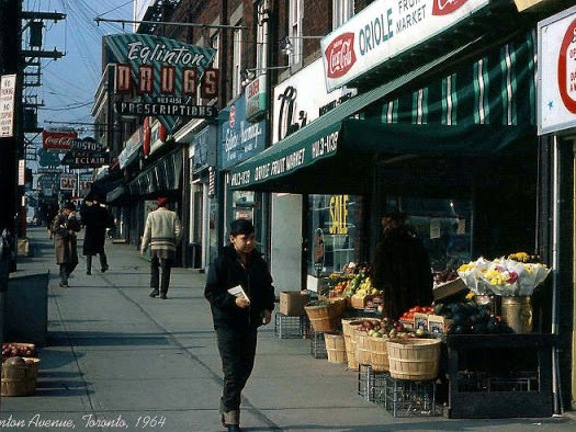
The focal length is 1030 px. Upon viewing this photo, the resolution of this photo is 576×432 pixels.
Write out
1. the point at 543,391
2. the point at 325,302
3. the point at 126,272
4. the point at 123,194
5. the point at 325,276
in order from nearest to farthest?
1. the point at 543,391
2. the point at 325,302
3. the point at 325,276
4. the point at 126,272
5. the point at 123,194

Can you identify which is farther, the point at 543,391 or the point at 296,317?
the point at 296,317

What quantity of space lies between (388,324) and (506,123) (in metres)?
2.17

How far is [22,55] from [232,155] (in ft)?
44.8

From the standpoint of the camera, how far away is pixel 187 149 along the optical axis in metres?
32.0

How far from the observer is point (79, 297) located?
1854 centimetres

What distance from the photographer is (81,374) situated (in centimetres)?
1023

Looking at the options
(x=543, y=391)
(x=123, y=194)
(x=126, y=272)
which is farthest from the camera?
(x=123, y=194)

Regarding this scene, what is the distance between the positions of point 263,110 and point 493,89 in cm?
1095

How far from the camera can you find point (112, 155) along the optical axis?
203 feet

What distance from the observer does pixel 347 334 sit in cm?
1051

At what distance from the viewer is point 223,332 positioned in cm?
770

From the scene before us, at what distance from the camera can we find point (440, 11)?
1101 centimetres

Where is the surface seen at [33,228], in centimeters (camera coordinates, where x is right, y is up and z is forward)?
(-1891, -94, 7660)

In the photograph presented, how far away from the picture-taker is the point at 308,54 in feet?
60.0

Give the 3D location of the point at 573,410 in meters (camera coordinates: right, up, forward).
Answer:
(2.38, -1.62, 8.52)

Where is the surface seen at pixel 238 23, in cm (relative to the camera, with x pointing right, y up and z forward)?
(-118, 460, 2452)

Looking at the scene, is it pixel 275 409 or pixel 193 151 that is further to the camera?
pixel 193 151

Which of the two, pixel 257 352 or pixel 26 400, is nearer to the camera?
pixel 26 400

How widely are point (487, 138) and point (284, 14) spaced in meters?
11.6

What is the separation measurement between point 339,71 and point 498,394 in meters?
6.93

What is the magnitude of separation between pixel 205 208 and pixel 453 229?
16.4 m

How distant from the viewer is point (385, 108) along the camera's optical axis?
34.8ft
